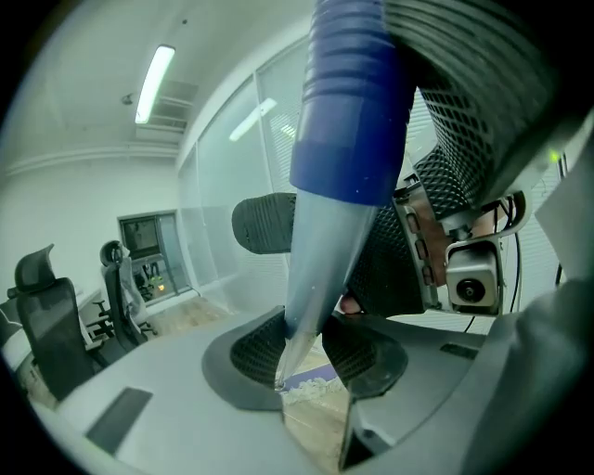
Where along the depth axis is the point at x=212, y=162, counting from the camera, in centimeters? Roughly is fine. Approximately 125 centimeters.
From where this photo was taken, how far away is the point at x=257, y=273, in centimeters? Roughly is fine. Approximately 111 centimeters.
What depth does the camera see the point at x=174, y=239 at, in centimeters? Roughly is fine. Approximately 245 centimeters.
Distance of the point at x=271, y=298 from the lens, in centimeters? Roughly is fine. Approximately 108 centimeters.
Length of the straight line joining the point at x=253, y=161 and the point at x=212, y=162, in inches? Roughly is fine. Approximately 30 inches.
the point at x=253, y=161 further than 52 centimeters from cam Yep.
